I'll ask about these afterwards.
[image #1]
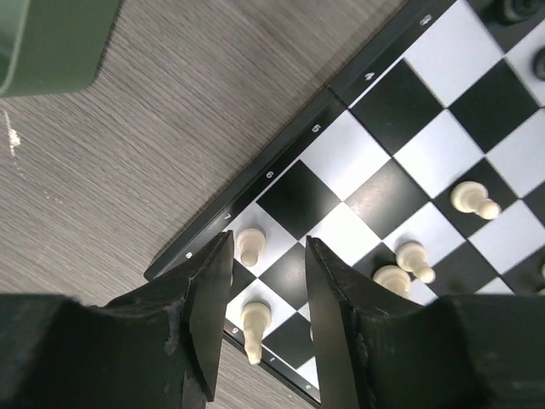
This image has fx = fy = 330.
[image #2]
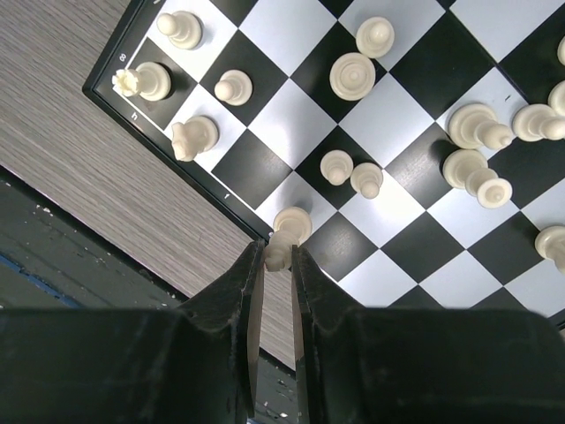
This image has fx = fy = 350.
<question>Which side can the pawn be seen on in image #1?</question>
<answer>Right.</answer>
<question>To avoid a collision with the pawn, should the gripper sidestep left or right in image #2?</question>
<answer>Left.</answer>
